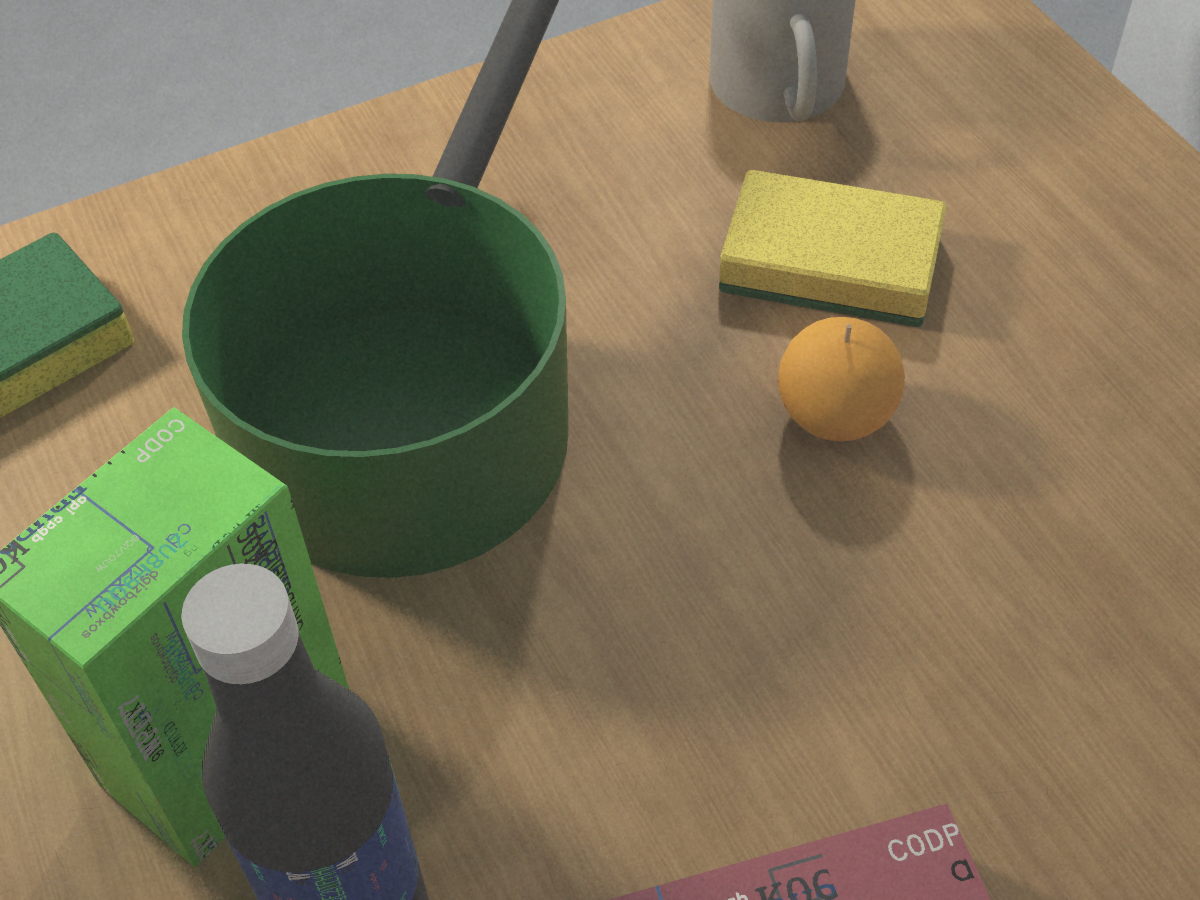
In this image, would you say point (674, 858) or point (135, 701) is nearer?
point (135, 701)

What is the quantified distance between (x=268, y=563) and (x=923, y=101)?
52.4cm

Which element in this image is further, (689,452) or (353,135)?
(353,135)

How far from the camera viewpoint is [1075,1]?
7.489 ft

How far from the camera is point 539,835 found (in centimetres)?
65.1

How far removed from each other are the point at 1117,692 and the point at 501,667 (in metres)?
0.267

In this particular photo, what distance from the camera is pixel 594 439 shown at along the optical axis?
0.776 m

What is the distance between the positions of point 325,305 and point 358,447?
8.3cm

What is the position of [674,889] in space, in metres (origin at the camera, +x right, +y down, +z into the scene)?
(0.028, 0.168, 0.605)

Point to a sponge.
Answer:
(832, 247)

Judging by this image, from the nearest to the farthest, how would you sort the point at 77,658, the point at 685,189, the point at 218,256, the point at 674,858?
the point at 77,658 → the point at 674,858 → the point at 218,256 → the point at 685,189

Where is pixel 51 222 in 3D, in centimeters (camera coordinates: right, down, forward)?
(-30.3, -12.6, 87.8)

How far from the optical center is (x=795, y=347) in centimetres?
74.8

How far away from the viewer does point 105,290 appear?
0.805 meters

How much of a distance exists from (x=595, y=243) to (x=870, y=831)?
37.0 centimetres

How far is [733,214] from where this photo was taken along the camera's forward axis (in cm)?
83.3

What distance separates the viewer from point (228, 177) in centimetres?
89.6

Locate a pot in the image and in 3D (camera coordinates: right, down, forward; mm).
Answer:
(396, 348), at (-104, -52, 810)

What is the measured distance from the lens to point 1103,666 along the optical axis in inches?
27.27
